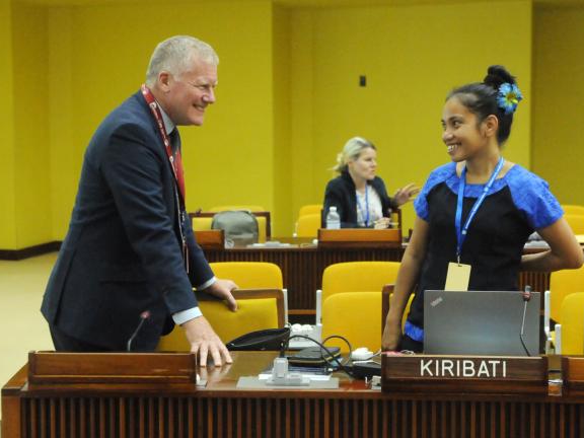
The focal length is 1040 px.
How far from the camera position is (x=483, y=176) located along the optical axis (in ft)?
10.2

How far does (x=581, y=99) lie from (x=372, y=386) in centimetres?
1056

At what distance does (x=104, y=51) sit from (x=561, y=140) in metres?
5.61

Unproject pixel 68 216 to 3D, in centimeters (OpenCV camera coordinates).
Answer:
(-275, -3, 1282)

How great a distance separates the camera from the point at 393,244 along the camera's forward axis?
6.57m

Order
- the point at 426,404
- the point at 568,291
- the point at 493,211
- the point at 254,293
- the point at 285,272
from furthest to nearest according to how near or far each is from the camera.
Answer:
the point at 285,272 > the point at 568,291 > the point at 254,293 > the point at 493,211 > the point at 426,404

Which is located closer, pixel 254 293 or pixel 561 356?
pixel 561 356

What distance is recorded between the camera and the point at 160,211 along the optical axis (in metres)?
2.74

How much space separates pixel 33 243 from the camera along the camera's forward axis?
12.4 metres

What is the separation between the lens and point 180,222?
2.94 m

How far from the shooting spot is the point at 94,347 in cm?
285

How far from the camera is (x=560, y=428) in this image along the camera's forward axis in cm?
252

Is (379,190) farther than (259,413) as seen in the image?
Yes

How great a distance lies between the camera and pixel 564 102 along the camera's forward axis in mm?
12537

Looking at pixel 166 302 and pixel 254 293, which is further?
pixel 254 293

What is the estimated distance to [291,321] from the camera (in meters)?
6.69

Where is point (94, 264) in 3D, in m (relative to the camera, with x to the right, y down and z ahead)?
(-0.53, 0.12, 2.79)

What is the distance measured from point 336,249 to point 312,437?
4.08 m

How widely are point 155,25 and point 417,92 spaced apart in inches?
126

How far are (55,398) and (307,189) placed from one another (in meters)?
10.3

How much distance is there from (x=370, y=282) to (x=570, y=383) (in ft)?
8.77

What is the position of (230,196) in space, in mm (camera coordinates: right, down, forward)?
(-723, -269, 12268)

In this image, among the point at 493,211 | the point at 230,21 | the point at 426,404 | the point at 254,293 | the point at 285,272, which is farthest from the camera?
the point at 230,21
